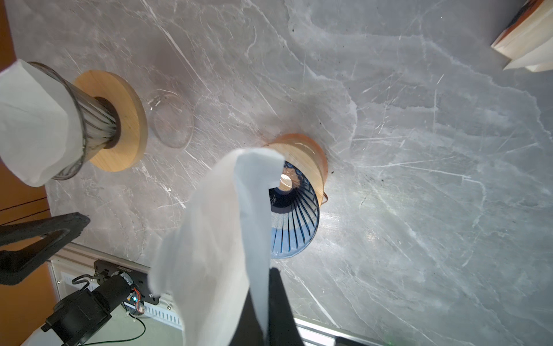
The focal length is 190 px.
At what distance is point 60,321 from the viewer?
360mm

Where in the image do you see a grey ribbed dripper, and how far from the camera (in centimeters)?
(89, 120), 19.6 centimeters

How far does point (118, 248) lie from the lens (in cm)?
48.4

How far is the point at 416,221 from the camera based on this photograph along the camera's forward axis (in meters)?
0.288

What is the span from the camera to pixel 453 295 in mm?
296

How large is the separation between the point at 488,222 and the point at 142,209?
0.605 m

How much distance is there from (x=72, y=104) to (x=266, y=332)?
0.786 feet

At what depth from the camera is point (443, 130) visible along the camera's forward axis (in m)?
0.256

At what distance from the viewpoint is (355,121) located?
28.2 cm

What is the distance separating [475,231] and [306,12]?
0.371 meters

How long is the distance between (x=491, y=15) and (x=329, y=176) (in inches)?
9.93

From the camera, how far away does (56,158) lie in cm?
18.0

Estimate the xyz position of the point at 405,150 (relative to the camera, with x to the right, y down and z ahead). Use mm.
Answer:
(190, -23, 273)

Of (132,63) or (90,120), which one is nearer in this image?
(90,120)

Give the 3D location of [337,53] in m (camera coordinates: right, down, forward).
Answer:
(0.095, -0.149, 0.270)

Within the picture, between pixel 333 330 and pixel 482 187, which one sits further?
pixel 333 330

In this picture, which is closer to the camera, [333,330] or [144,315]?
[333,330]

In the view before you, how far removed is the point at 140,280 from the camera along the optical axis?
476 mm

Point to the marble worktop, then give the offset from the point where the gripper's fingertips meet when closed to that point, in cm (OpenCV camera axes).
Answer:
(419, 150), offset (20.8, -7.2, 17.4)
